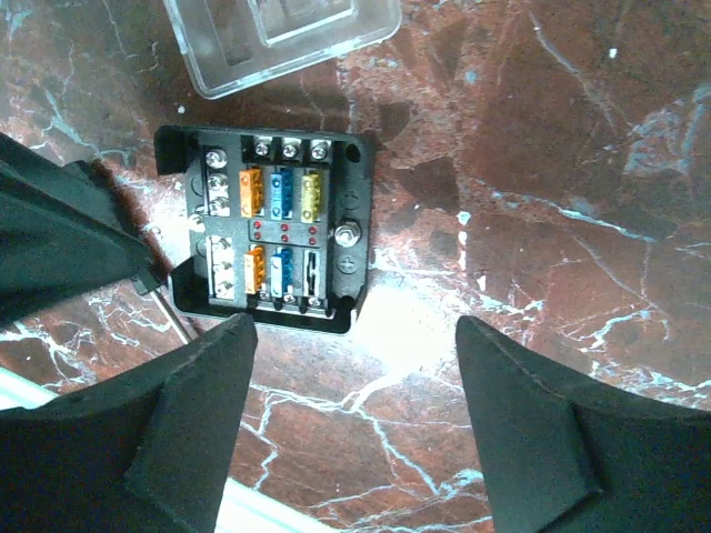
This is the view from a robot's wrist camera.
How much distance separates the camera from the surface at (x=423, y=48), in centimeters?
17.6cm.

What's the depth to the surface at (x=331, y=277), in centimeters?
20.1cm.

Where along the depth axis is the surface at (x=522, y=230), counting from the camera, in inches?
7.6in.

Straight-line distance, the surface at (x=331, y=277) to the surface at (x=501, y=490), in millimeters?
118mm.

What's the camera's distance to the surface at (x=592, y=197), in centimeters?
18.3cm.

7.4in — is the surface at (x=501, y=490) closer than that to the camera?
Yes.

